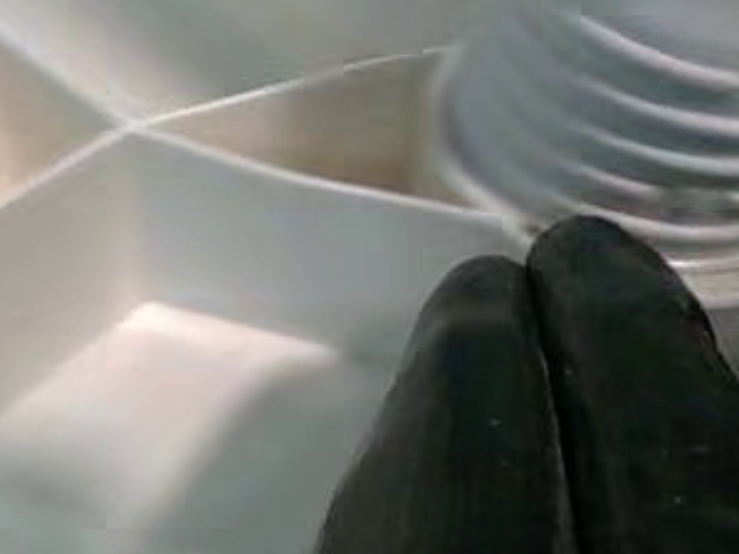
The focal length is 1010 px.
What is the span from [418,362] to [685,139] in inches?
1.74

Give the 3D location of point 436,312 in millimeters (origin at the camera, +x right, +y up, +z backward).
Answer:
(6, -3, -82)

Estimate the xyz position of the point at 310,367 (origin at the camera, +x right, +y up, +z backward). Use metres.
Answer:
(-0.008, -0.012, -0.145)

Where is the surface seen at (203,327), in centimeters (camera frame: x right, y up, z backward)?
(-2.4, -0.7, -15.2)

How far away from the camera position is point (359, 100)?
0.140m

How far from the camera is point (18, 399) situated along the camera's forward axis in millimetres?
143

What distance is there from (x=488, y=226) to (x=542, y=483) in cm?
5.7

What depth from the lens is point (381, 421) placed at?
0.072m

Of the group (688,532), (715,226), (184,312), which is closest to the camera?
(688,532)

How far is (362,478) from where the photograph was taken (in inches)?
2.67

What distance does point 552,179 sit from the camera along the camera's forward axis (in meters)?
0.114

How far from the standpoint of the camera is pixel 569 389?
70 mm

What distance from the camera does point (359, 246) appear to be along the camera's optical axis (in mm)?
135

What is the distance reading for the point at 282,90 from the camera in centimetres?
13.8

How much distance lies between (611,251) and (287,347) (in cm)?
7.2

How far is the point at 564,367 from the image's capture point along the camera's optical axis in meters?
0.071

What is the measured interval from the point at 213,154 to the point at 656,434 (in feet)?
0.279

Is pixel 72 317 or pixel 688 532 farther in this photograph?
pixel 72 317

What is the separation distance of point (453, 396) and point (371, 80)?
77 millimetres

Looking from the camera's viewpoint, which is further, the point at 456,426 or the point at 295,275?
the point at 295,275

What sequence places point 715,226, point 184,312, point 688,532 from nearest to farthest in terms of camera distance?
point 688,532, point 715,226, point 184,312
